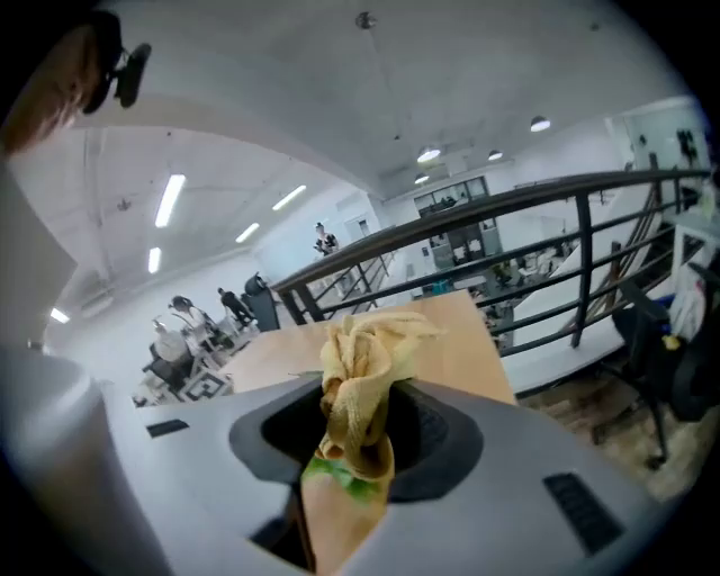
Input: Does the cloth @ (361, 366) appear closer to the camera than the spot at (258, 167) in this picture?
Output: Yes.
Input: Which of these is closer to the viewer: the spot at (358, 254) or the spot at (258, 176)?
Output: The spot at (358, 254).
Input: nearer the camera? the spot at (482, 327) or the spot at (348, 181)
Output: The spot at (482, 327).
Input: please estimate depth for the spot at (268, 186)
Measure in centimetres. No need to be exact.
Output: 414 cm.
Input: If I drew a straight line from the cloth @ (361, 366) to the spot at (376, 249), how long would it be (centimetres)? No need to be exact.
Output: 61 cm.
